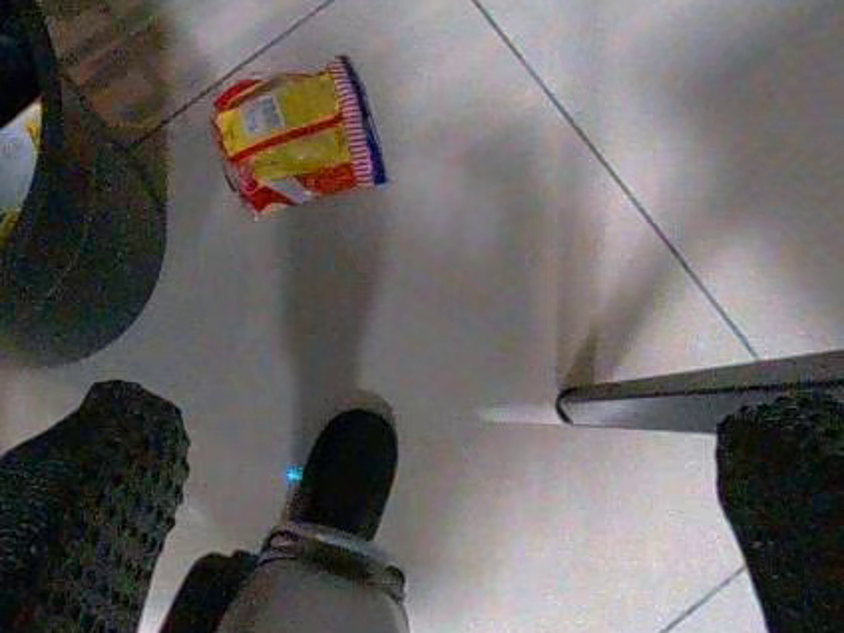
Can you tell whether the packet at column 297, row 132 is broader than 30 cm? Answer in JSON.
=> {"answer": false}
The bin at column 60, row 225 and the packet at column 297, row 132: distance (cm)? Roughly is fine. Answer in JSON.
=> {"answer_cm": 22}
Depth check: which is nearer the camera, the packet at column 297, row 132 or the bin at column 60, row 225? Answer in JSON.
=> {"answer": "bin"}
